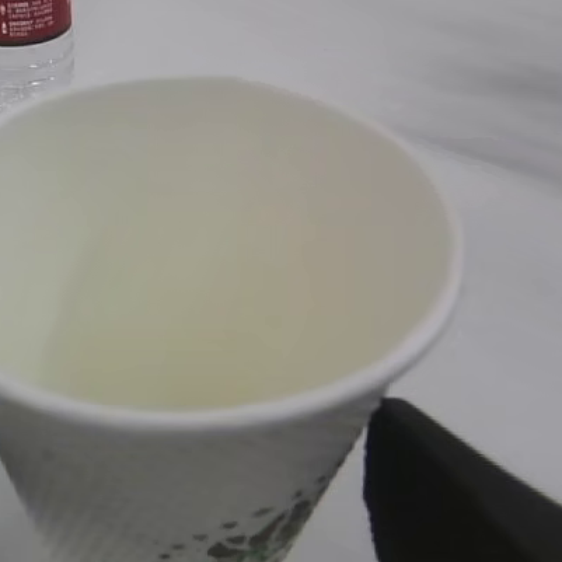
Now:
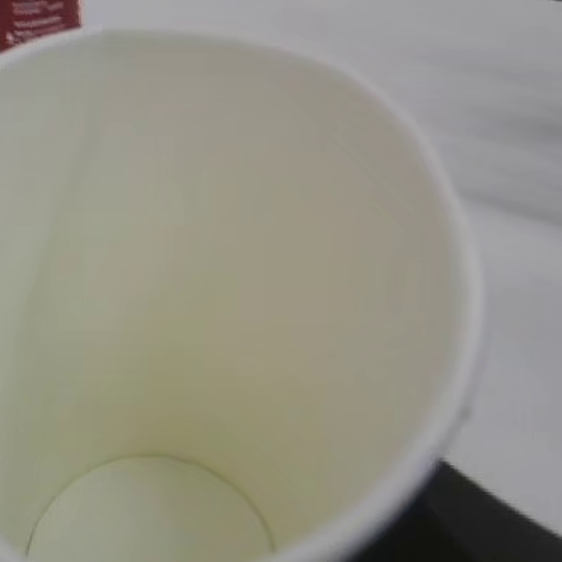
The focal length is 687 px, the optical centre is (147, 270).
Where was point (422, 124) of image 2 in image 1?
[391, 77]
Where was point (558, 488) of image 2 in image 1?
[452, 375]
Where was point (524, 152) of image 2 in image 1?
[484, 103]
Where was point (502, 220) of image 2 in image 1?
[449, 162]
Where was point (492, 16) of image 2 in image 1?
out of view
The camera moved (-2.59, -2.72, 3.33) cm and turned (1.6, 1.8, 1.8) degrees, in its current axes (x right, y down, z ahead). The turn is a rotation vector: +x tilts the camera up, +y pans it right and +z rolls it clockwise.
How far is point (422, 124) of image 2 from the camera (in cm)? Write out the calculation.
Match in image 1: (391, 77)
Lens distortion: small
Corrected for the turn = (391, 77) rotated by (-1.6, -1.8, -1.8) degrees = (359, 92)
Parallax in x = 359 - 422 = -63 px
Pixels from centre = 359 - 147 = 212 px
Depth = (focal length * move right - pixels from centre * move ahead) / parallax = (687 * (-2.59) - 212 * 3.33) / (-63) = (-1779.33 - 705.96) / (-63) = -2485.29 / (-63) = 39.4 cm
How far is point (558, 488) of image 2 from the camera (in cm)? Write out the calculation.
Match in image 1: (452, 375)
Lens distortion: small
Corrected for the turn = (452, 375) rotated by (-1.6, -1.8, -1.8) degrees = (431, 384)
Parallax in x = 431 - 558 = -127 px
Pixels from centre = 431 - 147 = 284 px
Depth = (focal length * move right - pixels from centre * move ahead) / parallax = (687 * (-2.59) - 284 * 3.33) / (-127) = (-1779.33 - 945.72) / (-127) = -2725.05 / (-127) = 21.5 cm
